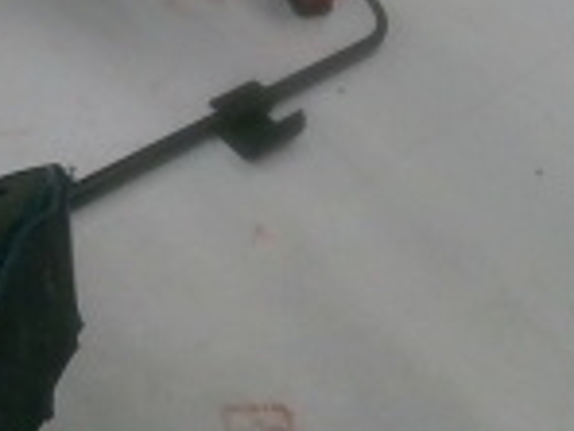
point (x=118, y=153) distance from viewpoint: 7.4 inches
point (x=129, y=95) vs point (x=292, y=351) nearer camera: Point (x=292, y=351)
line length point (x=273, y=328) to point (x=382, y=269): 1.3 inches
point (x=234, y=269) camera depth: 7.2 inches
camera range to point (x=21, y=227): 3.3 inches
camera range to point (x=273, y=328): 6.9 inches
